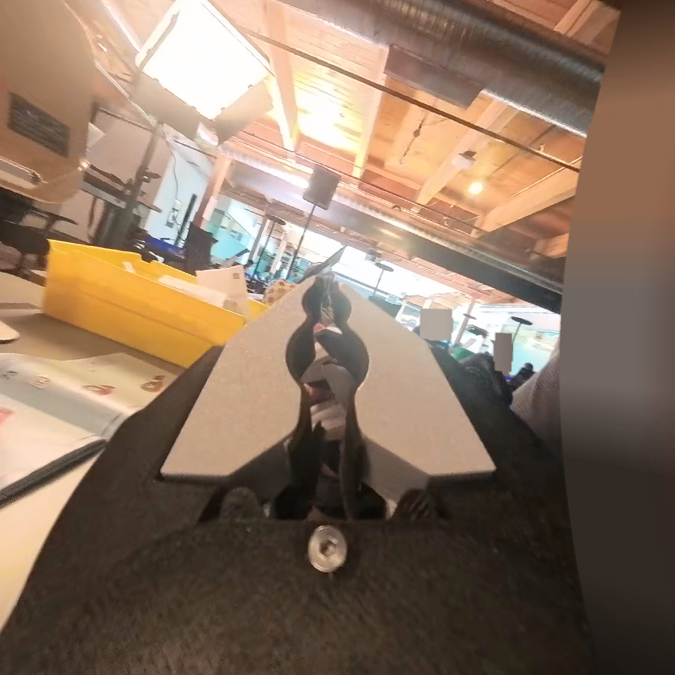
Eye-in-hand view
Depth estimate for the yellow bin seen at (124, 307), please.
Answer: 45.9 centimeters.
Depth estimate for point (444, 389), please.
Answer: 8.4 centimeters.
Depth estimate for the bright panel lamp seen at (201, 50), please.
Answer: 71.7 centimeters.
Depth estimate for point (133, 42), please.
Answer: 350.2 centimeters.
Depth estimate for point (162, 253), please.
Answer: 361.5 centimeters.
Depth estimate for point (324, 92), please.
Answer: 424.7 centimeters.
